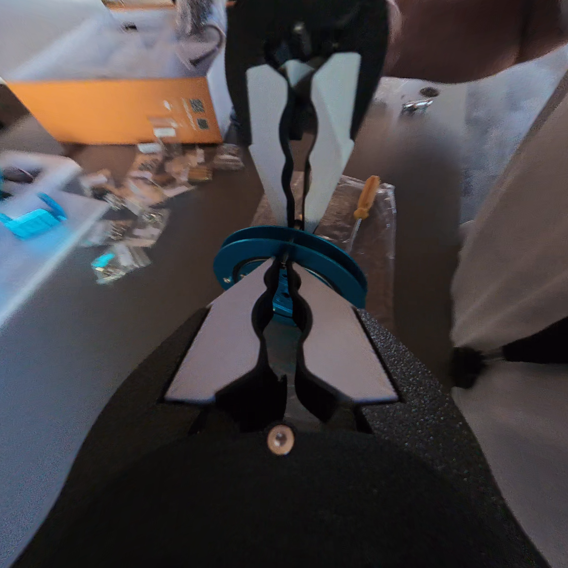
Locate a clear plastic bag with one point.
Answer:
[374, 245]

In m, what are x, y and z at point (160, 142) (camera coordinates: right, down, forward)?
(-0.191, -0.220, 0.374)

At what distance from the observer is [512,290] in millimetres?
170

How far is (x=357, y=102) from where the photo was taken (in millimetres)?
132

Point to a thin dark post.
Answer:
[287, 247]

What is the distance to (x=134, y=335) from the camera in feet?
0.79

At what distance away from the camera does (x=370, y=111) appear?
424 millimetres

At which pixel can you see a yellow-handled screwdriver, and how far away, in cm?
(367, 196), 30.4 cm

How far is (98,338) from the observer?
239 mm

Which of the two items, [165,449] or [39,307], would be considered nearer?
[165,449]

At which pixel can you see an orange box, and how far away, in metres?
(115,109), 0.351 metres

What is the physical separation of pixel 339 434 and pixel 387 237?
27.8 centimetres

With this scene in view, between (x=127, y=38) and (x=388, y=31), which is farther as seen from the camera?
(x=127, y=38)

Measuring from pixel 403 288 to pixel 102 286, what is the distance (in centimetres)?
33.0

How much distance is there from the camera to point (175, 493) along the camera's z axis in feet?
0.14

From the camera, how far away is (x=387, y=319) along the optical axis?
9.52 inches

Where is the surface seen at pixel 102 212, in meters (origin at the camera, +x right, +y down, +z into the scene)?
(-0.242, -0.096, 0.322)

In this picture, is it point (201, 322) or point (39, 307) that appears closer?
point (201, 322)

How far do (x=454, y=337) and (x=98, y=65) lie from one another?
64.7 cm

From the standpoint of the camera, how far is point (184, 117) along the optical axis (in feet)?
1.16

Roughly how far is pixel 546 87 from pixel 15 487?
3.32 metres
